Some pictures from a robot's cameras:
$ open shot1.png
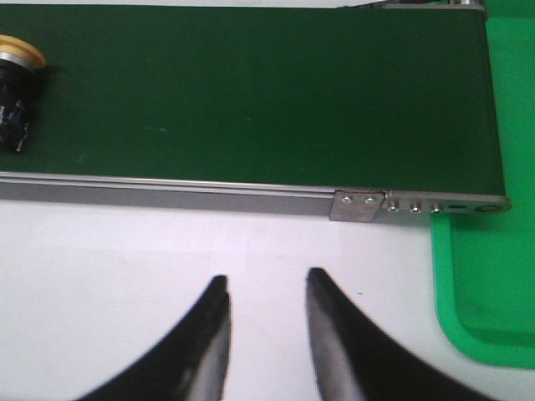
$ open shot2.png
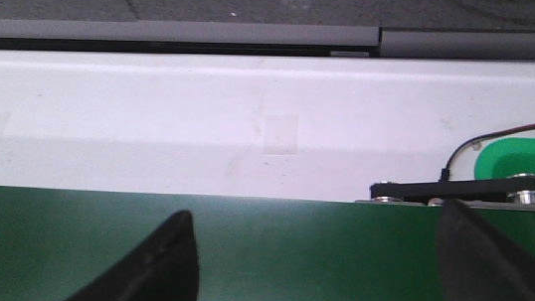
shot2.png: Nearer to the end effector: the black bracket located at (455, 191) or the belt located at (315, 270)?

The belt.

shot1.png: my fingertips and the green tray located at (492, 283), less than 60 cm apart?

Yes

